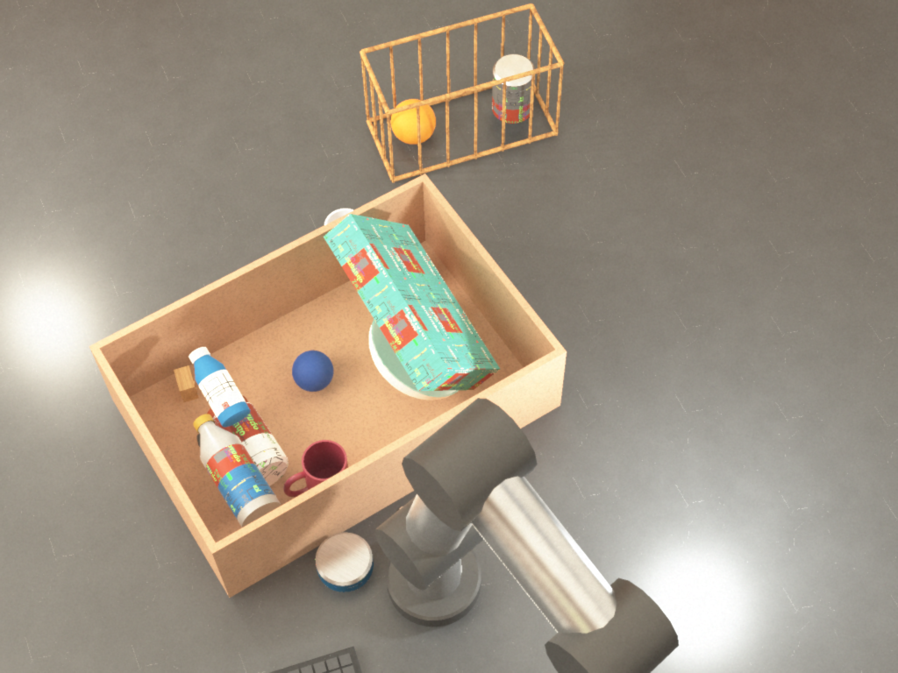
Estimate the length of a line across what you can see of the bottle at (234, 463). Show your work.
Real span ≈ 6.2 cm
Edge pixels: (212, 478), (249, 455)
Apparent span = √((249 - 212)² + (478 - 455)²) = 44 px
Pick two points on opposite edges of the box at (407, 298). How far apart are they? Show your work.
Real span ≈ 31.5 cm
Edge pixels: (354, 215), (465, 389)
Apparent span = √((465 - 354)² + (389 - 215)²) = 206 px
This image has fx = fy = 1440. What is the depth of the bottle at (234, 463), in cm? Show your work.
Depth = focal length · real span / apparent span = 1440 · 6.2 / 44 = 202.9 cm
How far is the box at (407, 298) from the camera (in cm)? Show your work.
Depth = focal length · real span / apparent span = 1440 · 31.5 / 206 = 220.2 cm
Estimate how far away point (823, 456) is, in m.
2.257
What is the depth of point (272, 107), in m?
2.636
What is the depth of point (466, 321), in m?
2.263
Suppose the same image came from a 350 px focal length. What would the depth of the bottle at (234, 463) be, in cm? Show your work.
Depth = focal length · real span / apparent span = 350 · 6.2 / 44 = 49.3 cm
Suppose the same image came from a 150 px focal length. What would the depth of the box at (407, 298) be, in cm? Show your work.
Depth = focal length · real span / apparent span = 150 · 31.5 / 206 = 22.9 cm
